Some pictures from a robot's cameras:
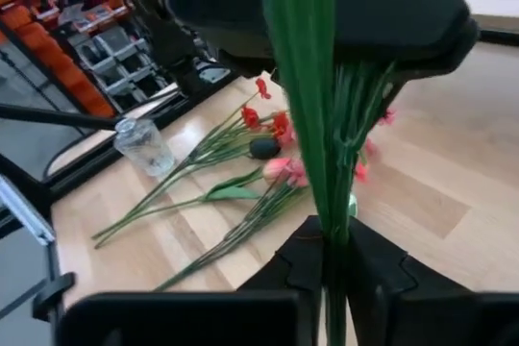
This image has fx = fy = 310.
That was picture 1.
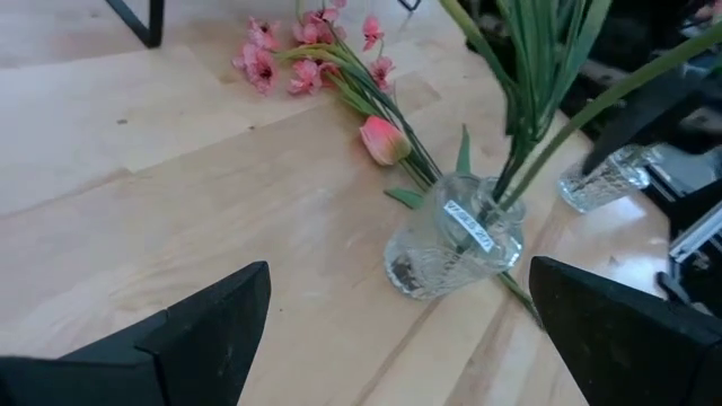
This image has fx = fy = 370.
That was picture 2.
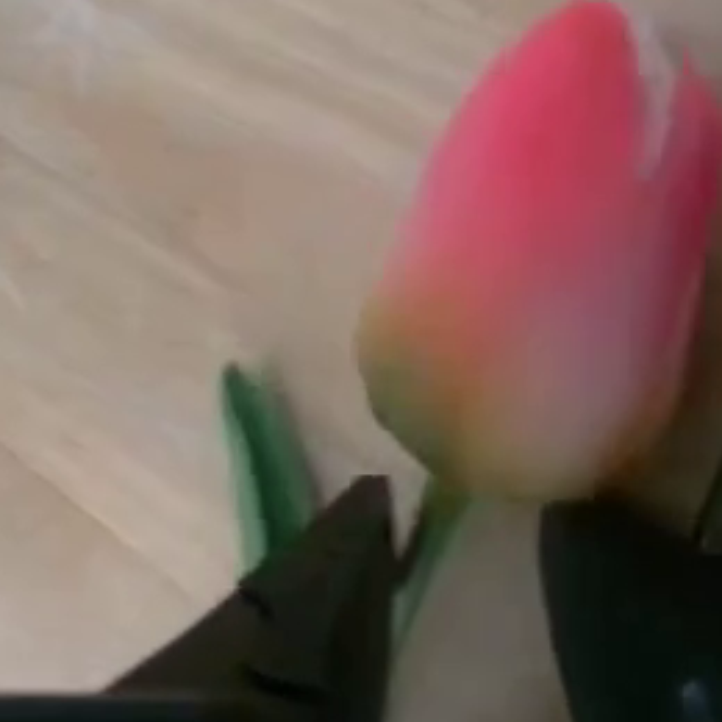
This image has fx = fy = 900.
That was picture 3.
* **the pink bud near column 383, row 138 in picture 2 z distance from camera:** 12in
